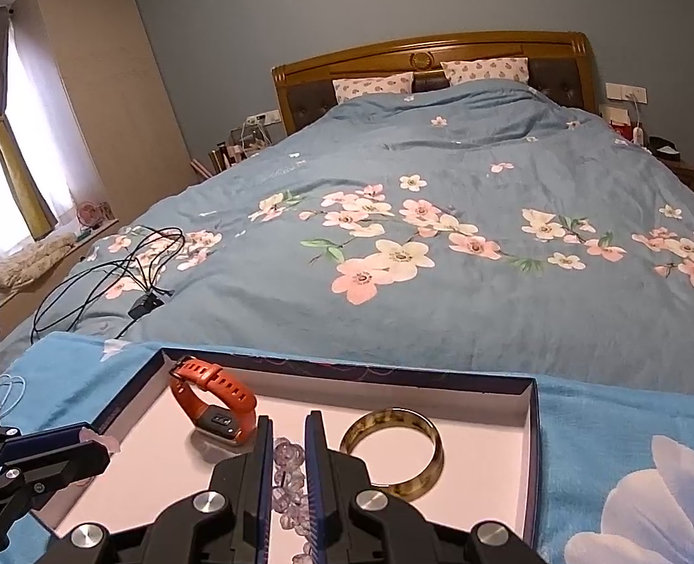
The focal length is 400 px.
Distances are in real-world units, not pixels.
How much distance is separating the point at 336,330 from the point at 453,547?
0.391m

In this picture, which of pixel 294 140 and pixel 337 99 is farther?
pixel 337 99

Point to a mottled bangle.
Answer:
[392, 451]

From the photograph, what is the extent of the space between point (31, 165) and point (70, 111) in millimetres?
462

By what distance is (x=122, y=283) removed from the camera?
791 mm

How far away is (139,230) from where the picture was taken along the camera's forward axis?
1088 millimetres

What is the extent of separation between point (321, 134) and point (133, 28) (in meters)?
1.936

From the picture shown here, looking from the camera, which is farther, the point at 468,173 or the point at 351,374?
the point at 468,173

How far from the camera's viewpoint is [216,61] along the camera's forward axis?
227.7cm

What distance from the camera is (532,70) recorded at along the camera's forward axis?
1.585 metres

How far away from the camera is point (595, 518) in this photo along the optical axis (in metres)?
0.151

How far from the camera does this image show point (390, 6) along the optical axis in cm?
177.9

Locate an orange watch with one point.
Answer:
[214, 400]

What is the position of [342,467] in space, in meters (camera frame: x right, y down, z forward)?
(0.000, 0.046, 0.090)

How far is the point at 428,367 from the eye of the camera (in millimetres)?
405

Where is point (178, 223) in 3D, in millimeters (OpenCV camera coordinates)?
(-491, -183, 1087)

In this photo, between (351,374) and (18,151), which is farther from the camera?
(18,151)

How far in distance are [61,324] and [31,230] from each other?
186.4 centimetres

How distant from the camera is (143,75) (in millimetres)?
2293
